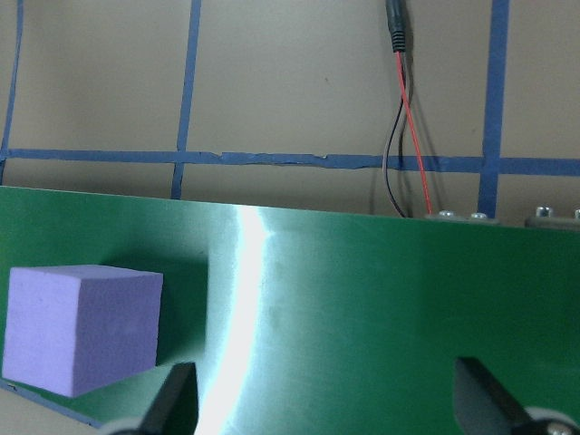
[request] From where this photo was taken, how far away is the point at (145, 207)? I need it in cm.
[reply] 27.1 cm
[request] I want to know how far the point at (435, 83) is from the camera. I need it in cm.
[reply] 27.1 cm
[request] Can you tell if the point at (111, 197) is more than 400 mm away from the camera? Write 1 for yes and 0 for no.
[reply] 0
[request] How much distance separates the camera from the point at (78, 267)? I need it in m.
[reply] 0.263 m
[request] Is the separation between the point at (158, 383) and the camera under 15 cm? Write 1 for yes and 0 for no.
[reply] 0
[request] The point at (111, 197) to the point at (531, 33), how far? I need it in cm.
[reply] 28.5 cm
